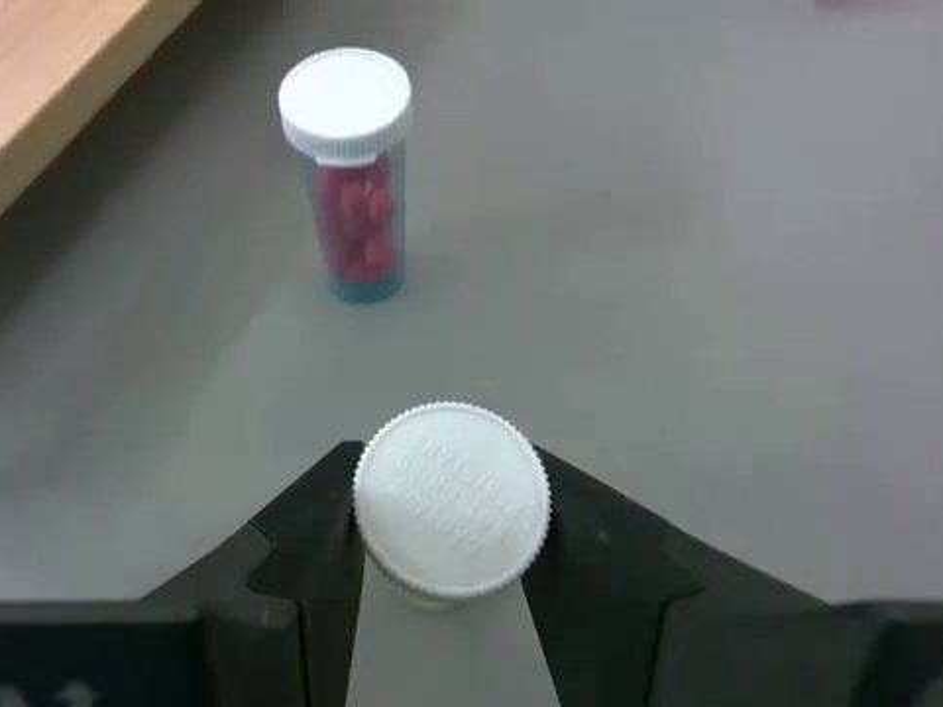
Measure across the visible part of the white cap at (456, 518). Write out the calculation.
Actual span ≈ 2.9 cm
Endpoints: (420, 407), (482, 594)
Span in pixels = √((482 - 420)² + (594 - 407)²) = 197 px
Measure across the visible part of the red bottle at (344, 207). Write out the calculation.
Actual span ≈ 6.3 cm
Endpoints: (344, 48), (344, 299)
Span in pixels = 299 - 48 = 251 px
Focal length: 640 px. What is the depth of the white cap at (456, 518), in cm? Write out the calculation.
Distance = focal length × actual span / span in pixels = 640 × 2.9 / 197 = 9.4 cm
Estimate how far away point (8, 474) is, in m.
0.159
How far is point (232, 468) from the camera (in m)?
0.158
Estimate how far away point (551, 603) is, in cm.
8.6
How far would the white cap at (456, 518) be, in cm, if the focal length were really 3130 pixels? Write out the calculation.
Distance = focal length × actual span / span in pixels = 3130 × 2.9 / 197 = 46.1 cm
